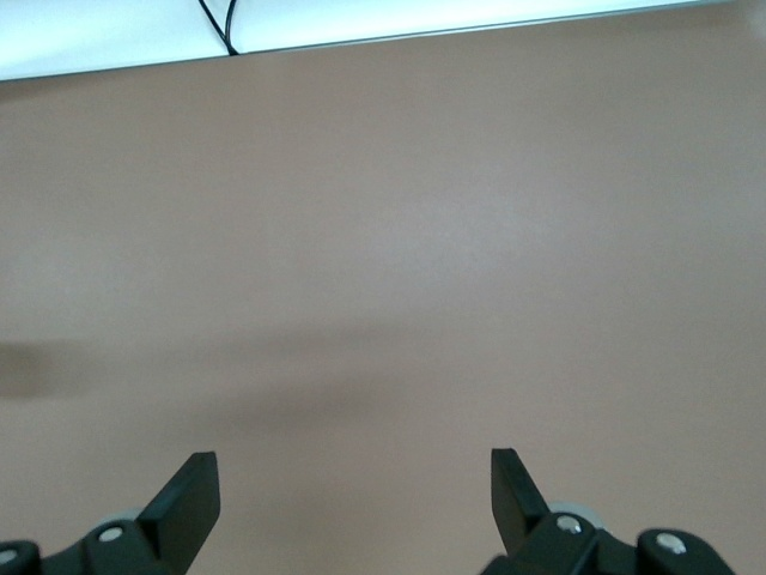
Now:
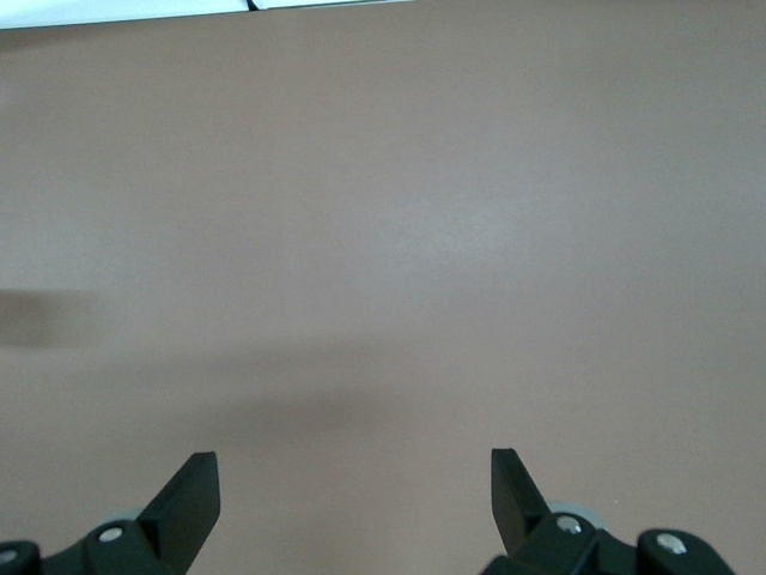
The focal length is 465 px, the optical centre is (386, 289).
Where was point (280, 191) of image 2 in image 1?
[267, 232]
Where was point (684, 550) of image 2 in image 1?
on the gripper
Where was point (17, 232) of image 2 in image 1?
[8, 282]
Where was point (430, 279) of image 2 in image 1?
[418, 316]
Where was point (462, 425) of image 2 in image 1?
[455, 459]
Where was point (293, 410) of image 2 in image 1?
[288, 449]
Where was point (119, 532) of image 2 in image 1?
on the gripper
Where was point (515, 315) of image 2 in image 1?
[504, 348]
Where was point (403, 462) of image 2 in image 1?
[399, 498]
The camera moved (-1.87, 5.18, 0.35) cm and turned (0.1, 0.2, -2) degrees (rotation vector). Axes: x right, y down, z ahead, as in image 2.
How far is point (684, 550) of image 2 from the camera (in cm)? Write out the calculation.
In image 1: it moves with the camera, so can't triangulate
Depth by eye ≈ 9.2 cm
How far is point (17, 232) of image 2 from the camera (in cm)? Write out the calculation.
In image 1: (8, 282)
Lens distortion: small
Without the rotation = (8, 282) rotated by (-0.1, -0.2, 2) degrees = (6, 270)
Disparity in y = 270 - 232 = 38 px
Pixels from centre = 270 - 289 = -19 px
Depth = (focal length · move down - pixels from centre · move ahead) / disparity = (465 · 5.18 - (-19) · 0.35) / 38 = (2408.7 - (-6.65)) / 38 = 2415.35 / 38 = 63.6 cm
